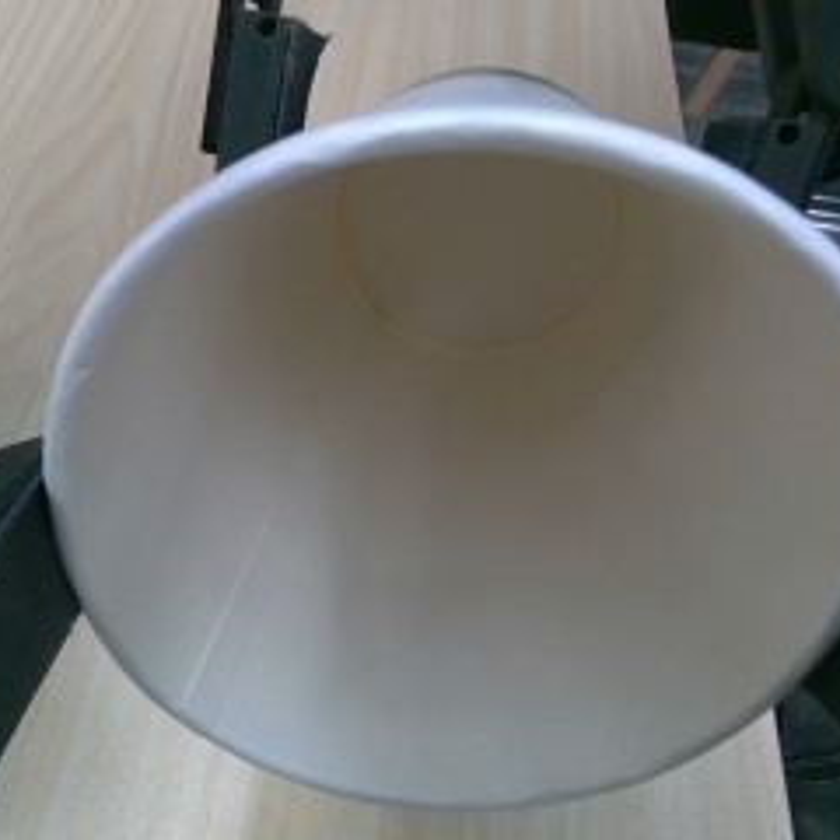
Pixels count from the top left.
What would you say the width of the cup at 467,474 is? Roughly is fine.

Around 3 in.

